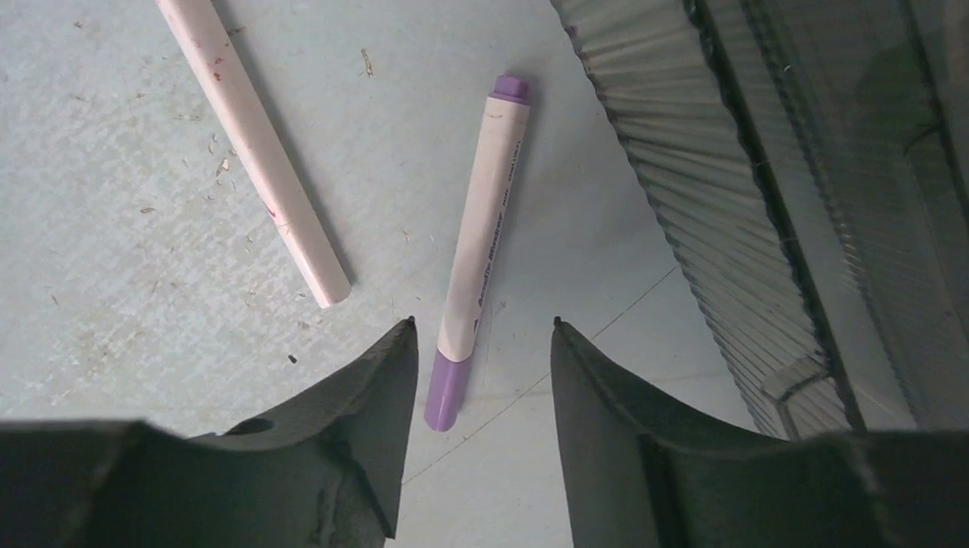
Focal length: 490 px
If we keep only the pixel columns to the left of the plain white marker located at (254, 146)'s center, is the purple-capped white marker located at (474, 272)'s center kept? no
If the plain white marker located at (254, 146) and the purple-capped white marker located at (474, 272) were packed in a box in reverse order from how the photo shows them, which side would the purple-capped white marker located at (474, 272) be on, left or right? left
